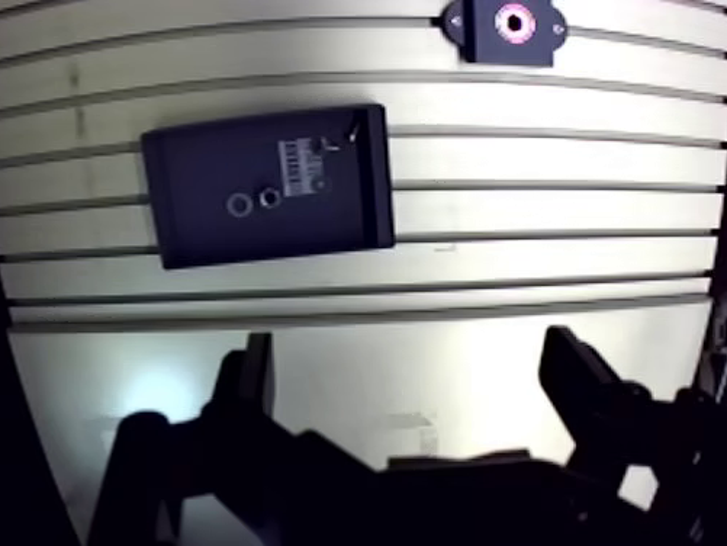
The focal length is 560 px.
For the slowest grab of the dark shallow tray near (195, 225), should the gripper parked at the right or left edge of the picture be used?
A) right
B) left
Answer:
A)
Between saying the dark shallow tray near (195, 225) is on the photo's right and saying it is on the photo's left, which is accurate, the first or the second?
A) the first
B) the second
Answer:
B)
